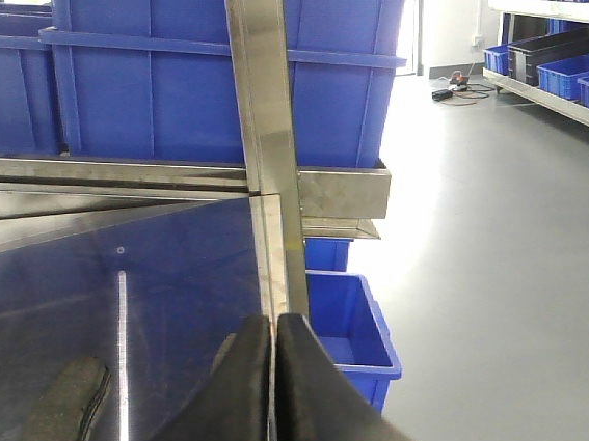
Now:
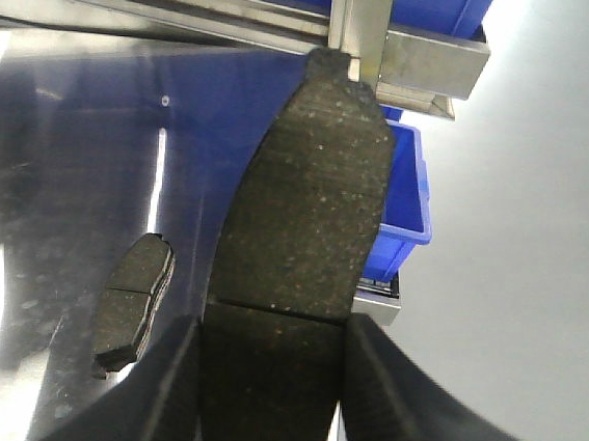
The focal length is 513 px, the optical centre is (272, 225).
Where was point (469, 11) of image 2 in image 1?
[364, 148]
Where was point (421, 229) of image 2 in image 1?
[389, 364]
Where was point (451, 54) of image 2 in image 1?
[359, 181]
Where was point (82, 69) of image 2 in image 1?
[20, 242]
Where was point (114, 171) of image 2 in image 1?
[48, 315]
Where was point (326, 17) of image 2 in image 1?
[243, 169]
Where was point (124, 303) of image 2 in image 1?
[52, 422]
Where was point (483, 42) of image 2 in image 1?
[384, 168]
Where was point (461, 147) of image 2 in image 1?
[415, 295]
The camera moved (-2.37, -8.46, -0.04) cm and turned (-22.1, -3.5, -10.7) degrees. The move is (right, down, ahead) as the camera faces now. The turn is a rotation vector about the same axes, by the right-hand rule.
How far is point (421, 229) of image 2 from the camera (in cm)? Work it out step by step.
Same point in image 1: (389, 364)
Lens distortion: small
With the camera's turn undone = (389, 364) rotated by (22.1, 3.5, 10.7) degrees = (409, 186)
Parallax in y = 186 - 229 = -43 px
Pixels from centre = 186 - 225 = -39 px
Depth = (focal length * move down - pixels from centre * move ahead) / parallax = (513 * (-8.46) - (-39) * (-0.04)) / (-43) = (-4339.98 - 1.56) / (-43) = -4341.54 / (-43) = 101.0 cm
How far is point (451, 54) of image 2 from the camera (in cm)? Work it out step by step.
Same point in image 1: (359, 181)
Lens distortion: small
With the camera's turn undone = (359, 181) rotated by (22.1, 3.5, 10.7) degrees = (431, -14)
Parallax in y = -14 - 54 = -68 px
Pixels from centre = -14 - 225 = -239 px
Depth = (focal length * move down - pixels from centre * move ahead) / parallax = (513 * (-8.46) - (-239) * (-0.04)) / (-68) = (-4339.98 - 9.56) / (-68) = -4349.54 / (-68) = 64.0 cm
